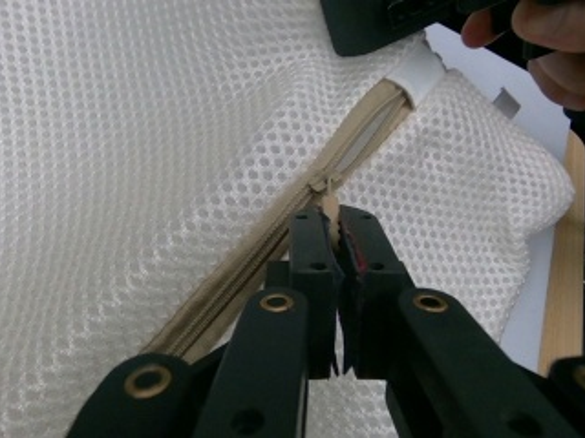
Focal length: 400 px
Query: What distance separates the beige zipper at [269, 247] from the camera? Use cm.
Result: 11.0
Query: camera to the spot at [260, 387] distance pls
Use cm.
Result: 5.3
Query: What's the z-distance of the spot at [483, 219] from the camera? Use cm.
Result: 17.3
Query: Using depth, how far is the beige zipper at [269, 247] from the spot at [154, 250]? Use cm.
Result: 3.1
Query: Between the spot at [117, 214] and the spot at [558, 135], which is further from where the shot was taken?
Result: spot at [558, 135]
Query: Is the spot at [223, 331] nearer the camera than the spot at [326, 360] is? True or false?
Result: False
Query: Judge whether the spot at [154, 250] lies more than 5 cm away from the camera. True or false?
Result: True
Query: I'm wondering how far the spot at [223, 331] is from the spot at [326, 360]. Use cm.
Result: 3.4
